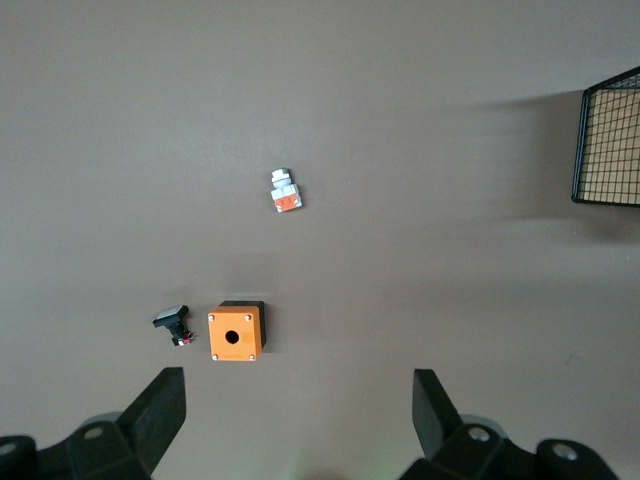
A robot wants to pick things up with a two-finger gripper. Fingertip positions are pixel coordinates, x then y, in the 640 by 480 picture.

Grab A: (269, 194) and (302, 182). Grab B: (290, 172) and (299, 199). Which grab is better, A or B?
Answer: A

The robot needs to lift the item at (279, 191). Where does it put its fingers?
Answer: [[268, 195], [304, 183]]

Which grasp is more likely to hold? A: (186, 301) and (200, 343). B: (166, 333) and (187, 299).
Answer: B

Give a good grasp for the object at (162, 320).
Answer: [[152, 314], [199, 337]]

